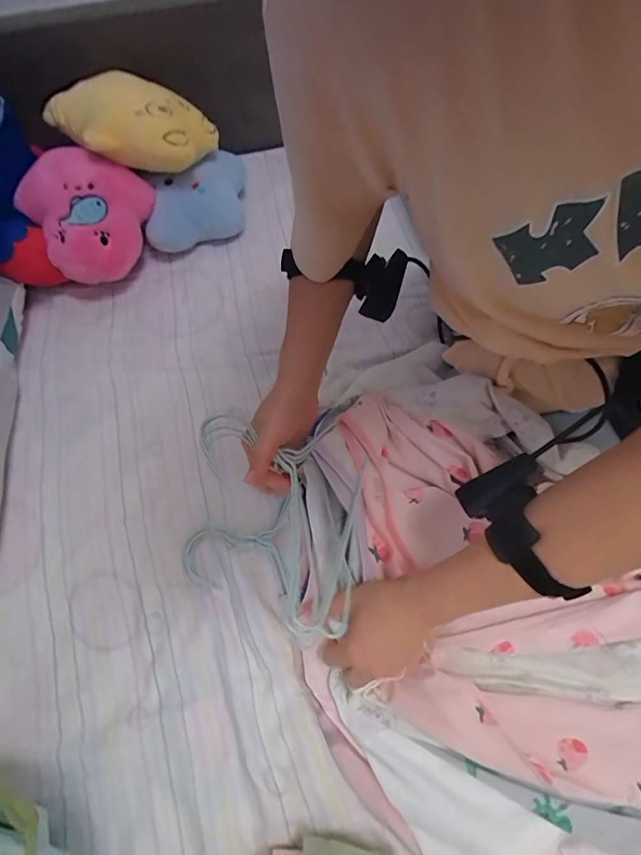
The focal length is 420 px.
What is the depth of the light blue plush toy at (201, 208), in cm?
69.8
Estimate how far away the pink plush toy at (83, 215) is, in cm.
62.3
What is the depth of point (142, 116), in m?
0.57
